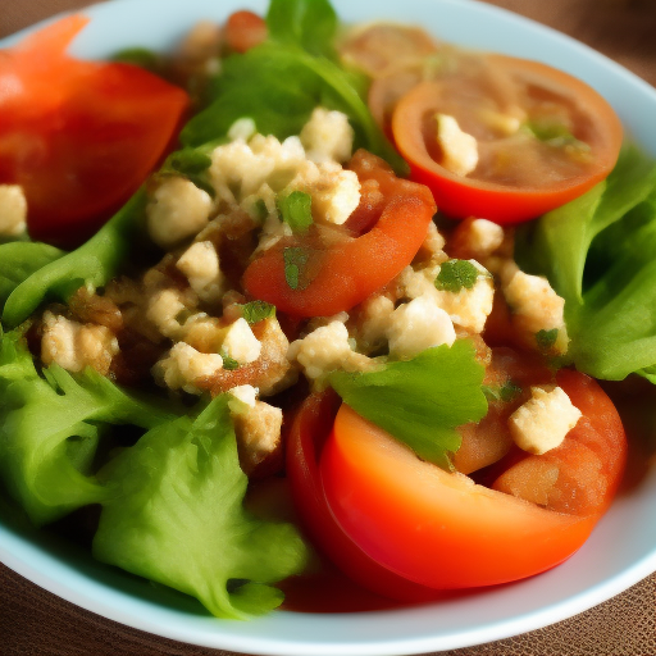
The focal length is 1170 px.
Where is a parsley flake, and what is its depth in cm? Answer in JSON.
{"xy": [456, 276], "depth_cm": 27.5}
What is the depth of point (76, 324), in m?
0.268
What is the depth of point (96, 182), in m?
0.305
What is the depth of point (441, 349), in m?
0.253
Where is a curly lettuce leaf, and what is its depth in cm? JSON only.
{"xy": [194, 518], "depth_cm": 24.2}
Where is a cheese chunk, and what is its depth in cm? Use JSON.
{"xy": [543, 420], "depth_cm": 26.0}
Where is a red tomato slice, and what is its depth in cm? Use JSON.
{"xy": [459, 508], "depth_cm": 24.5}
